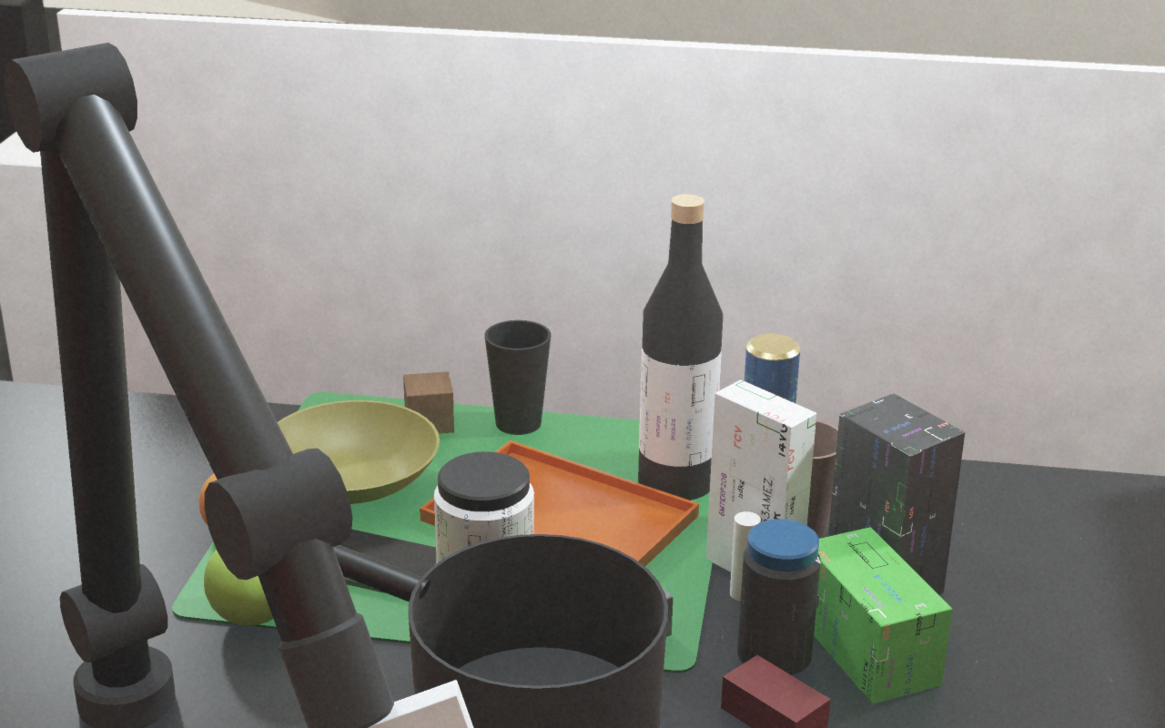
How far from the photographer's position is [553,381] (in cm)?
210.3

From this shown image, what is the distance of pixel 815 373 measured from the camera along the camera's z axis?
6.708 ft

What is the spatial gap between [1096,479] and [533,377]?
1.897 feet

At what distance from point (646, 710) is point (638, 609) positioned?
4.19 inches

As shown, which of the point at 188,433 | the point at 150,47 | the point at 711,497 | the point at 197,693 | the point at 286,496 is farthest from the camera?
the point at 150,47

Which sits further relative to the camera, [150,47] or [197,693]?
[150,47]

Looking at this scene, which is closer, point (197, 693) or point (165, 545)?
point (197, 693)

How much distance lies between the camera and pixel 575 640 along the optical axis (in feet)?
4.63

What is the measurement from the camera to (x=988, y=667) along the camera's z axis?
4.641 ft

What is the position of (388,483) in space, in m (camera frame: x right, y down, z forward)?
(-0.184, 0.113, 1.580)

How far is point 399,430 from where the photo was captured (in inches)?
67.20

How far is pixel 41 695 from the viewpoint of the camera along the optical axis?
1.37 m

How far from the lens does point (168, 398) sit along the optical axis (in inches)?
71.51

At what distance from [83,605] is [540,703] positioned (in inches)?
14.38

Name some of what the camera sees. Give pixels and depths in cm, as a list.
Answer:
- box (898, 481): 141.8 cm
- pot (534, 631): 141.4 cm

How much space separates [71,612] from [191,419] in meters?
0.40

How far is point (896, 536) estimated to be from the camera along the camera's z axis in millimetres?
1440

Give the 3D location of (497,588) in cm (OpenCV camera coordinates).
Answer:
(-7.1, 18.6, 138.7)
